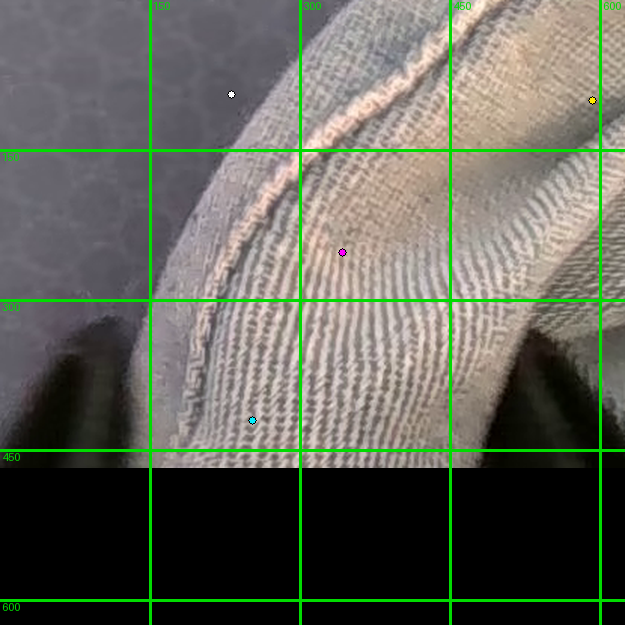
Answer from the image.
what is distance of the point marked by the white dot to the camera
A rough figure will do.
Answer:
14 cm
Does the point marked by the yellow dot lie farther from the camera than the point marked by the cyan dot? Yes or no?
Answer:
yes
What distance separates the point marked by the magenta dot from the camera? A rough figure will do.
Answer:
9 cm
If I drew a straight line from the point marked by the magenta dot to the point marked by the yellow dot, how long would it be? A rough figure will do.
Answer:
4 cm
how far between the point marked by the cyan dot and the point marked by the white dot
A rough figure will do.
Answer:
7 cm
